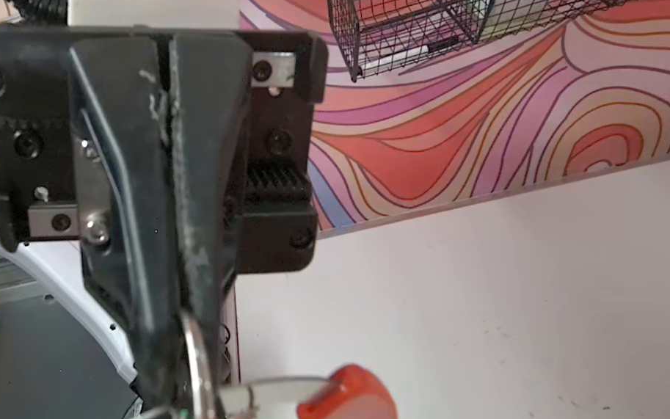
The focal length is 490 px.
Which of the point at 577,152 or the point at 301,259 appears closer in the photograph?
the point at 301,259

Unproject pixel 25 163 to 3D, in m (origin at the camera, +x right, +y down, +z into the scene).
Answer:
(-0.094, -0.013, 0.133)

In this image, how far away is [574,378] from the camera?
565mm

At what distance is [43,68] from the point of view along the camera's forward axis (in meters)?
0.11

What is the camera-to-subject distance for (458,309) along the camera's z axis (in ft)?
2.08

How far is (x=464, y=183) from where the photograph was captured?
2.694ft

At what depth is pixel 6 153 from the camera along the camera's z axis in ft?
0.42

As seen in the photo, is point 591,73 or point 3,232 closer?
point 3,232

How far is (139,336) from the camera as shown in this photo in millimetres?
70

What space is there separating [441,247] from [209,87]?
0.62 m

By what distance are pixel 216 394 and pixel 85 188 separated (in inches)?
3.02

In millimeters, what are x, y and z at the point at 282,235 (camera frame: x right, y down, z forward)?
(-18, 8, 155)

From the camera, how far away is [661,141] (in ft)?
2.79

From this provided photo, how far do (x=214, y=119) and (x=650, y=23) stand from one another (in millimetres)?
774

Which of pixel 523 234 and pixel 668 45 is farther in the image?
pixel 668 45

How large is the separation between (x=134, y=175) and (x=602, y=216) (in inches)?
28.62

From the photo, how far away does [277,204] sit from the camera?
0.514 ft
